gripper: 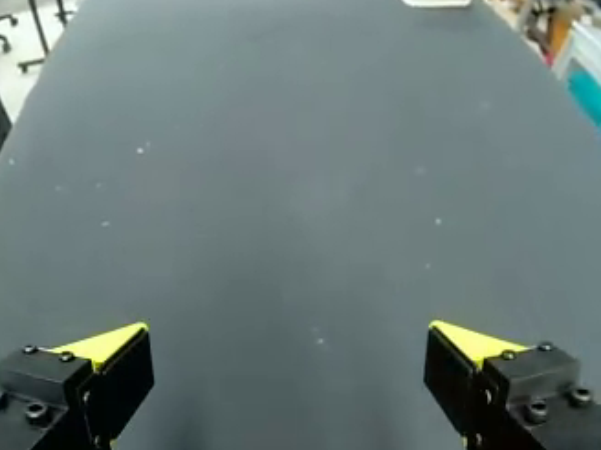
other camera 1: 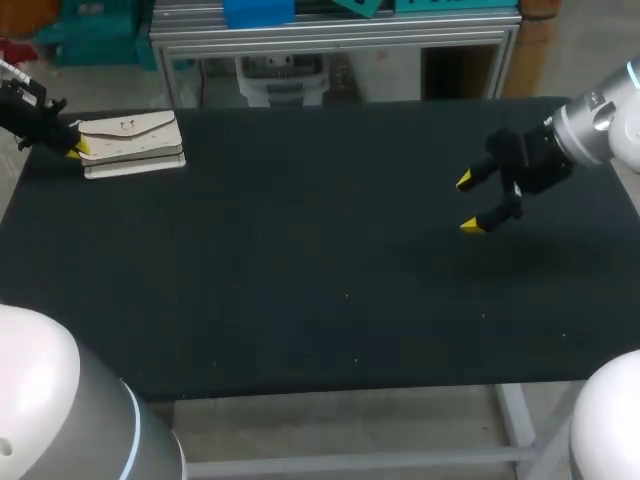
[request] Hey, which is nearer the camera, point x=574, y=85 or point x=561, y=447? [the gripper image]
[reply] Point x=561, y=447, by the look of it.
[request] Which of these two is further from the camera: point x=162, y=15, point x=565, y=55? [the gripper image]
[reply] Point x=565, y=55.
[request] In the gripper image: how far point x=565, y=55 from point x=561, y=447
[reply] Approximately 1044 millimetres.
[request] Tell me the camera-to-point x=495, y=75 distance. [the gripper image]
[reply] That's 419 millimetres.
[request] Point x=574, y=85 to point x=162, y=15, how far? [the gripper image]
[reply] ~2116 millimetres
